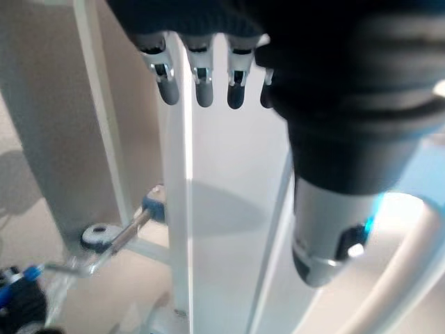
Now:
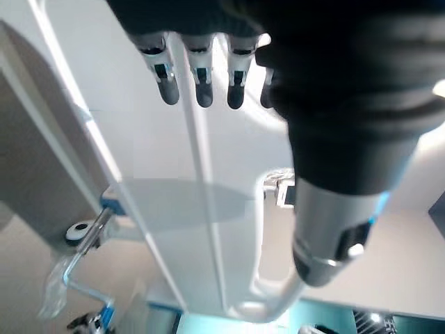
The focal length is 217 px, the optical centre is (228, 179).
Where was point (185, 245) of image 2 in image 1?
[229, 273]
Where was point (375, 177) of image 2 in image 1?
on the gripper
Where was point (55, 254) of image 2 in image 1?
[67, 253]
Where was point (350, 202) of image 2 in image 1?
on the gripper
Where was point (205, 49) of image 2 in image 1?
on the gripper
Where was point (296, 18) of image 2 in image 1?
on the gripper
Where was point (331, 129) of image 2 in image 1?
on the gripper
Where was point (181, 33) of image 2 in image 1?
on the gripper
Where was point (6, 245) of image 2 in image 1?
[23, 231]
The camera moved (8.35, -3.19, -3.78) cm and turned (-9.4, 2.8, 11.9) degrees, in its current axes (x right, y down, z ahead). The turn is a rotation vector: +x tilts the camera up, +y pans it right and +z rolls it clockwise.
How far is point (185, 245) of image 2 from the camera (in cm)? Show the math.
Same point in image 1: (229, 273)
Lens distortion: small
Corrected for the turn = (229, 273) rotated by (9.4, -2.8, -11.9) degrees = (233, 232)
Disparity in x = 233 − 185 = 48 px
Pixels from centre = 233 − 228 = 5 px
Depth = (focal length × move right − pixels from centre × move ahead) ÷ disparity = (217 × 8.35 − 5 × (-3.78)) ÷ 48 = (1811.95 − (-18.9)) ÷ 48 = 1830.85 ÷ 48 = 38.1 cm
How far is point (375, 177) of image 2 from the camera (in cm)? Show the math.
Same point in image 1: it moves with the camera, so can't triangulate
Depth by eye ≈ 6.2 cm
